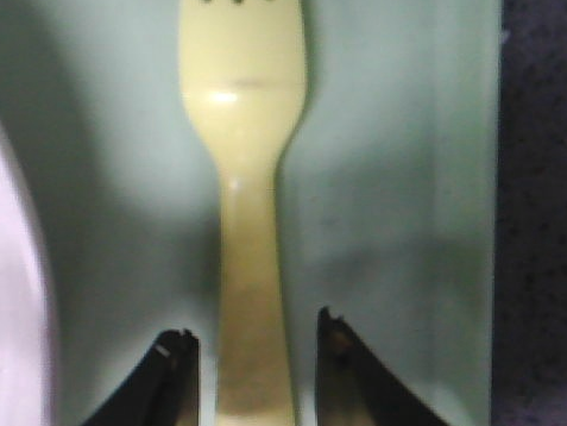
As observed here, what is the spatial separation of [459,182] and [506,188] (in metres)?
0.012

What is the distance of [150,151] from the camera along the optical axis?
0.130 metres

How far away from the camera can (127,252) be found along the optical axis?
13.5 centimetres

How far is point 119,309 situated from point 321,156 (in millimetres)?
60

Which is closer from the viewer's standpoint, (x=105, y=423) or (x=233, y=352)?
(x=105, y=423)

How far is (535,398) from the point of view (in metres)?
0.143

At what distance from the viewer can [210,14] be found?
11.7 cm

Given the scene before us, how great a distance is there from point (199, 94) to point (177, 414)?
2.44 inches

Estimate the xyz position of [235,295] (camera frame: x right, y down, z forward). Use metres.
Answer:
(-0.010, 0.018, 0.128)

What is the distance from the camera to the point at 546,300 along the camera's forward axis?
0.138 metres

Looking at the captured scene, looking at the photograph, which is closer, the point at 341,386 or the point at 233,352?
the point at 341,386

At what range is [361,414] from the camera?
0.270 feet

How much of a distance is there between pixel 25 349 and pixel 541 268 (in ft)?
0.373

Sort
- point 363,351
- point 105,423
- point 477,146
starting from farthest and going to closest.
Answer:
point 477,146 → point 363,351 → point 105,423

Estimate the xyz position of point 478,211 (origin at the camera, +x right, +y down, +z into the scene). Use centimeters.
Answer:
(4.1, 0.0, 12.8)

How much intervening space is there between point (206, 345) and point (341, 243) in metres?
0.040

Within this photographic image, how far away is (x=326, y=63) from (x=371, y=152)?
0.071ft

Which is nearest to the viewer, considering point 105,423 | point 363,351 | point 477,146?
point 105,423

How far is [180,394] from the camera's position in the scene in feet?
0.304

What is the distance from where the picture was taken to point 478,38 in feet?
0.393

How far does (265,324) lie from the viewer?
0.426ft

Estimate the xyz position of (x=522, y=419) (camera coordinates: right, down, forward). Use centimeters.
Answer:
(5.6, 4.9, 14.4)

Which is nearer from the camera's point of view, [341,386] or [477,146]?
[341,386]
